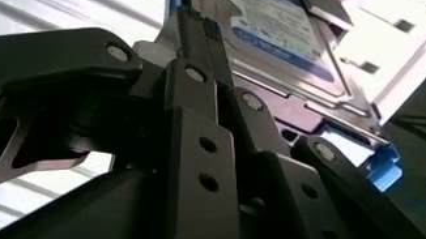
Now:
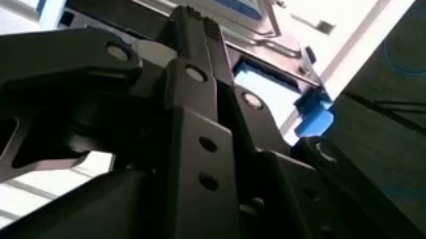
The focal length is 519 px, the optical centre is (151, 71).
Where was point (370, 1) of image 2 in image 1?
[413, 47]
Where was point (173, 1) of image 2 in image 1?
[267, 72]
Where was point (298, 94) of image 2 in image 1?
[370, 151]
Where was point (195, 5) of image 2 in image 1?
[284, 74]
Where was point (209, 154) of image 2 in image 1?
on the gripper
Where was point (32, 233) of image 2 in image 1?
on the gripper
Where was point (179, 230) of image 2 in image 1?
on the gripper
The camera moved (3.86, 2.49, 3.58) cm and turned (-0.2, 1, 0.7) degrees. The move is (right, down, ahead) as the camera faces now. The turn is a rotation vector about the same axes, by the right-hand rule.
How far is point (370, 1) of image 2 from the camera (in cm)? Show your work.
Match in image 1: (413, 47)
Lens distortion: small
Corrected for the turn = (413, 47) rotated by (0.2, -1, -0.7) degrees = (401, 42)
Shift in y = 42 - 1 = 41 px
Pixels from centre = 42 - 71 = -29 px
Depth = (focal length × move down - pixels from centre × move ahead) / shift = (519 × 2.49 - (-29) × 3.58) / 41 = (1292.31 - (-103.82)) / 41 = 1396.13 / 41 = 34.1 cm
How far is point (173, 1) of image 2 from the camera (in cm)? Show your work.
Match in image 1: (267, 72)
Lens distortion: small
Corrected for the turn = (267, 72) rotated by (0.2, -1, -0.7) degrees = (258, 69)
Shift in x = 258 - 173 = 85 px
Pixels from centre = 258 - 151 = 107 px
Depth = (focal length × move right - pixels from centre × move ahead) / shift = (519 × 3.86 - 107 × 3.58) / 85 = (2003.34 - 383.06) / 85 = 1620.28 / 85 = 19.1 cm
